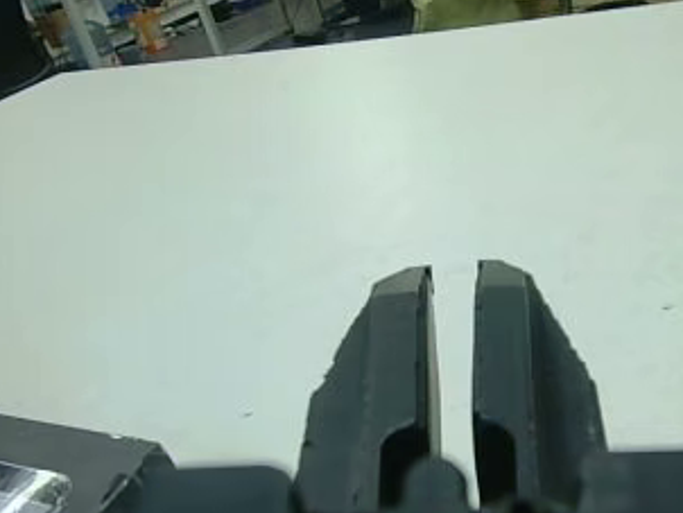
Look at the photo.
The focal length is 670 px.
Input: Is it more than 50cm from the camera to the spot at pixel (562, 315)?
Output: Nope.
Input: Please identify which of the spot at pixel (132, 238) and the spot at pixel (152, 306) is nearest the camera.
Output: The spot at pixel (152, 306).
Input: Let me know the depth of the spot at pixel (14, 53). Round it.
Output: ~236cm.
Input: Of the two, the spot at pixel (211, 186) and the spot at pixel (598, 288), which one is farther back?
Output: The spot at pixel (211, 186).
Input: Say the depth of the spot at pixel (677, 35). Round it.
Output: ~46cm.
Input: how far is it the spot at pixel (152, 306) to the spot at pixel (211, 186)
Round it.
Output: ~14cm.
